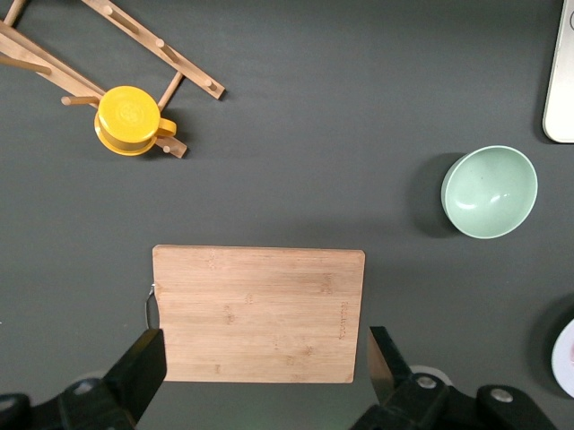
Q1. How far from the tips of my gripper is the cutting board seen at [258, 313]? No need to be exact. Tell me briefly.
A1. 16 inches away.

